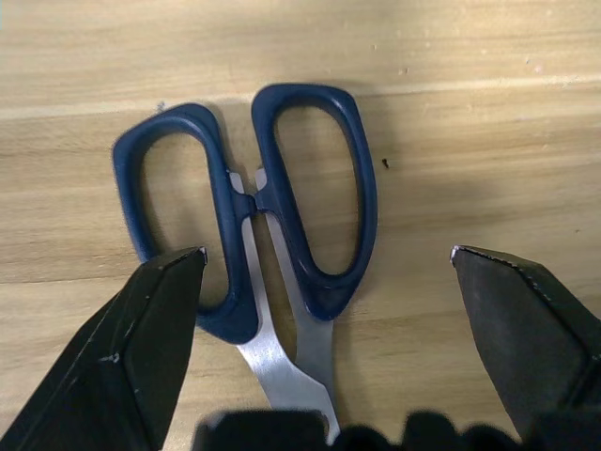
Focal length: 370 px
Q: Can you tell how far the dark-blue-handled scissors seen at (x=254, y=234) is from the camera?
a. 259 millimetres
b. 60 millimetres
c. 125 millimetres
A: c
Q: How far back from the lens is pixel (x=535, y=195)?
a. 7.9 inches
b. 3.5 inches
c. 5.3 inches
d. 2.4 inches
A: c
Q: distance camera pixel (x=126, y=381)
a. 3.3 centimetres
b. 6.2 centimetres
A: b
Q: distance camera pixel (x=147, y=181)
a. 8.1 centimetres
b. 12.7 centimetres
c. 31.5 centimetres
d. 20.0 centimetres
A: b
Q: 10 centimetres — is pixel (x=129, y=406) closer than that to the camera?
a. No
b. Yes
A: b
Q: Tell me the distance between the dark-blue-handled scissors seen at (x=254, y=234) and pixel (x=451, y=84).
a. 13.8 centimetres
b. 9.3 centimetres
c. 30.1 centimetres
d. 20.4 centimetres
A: b
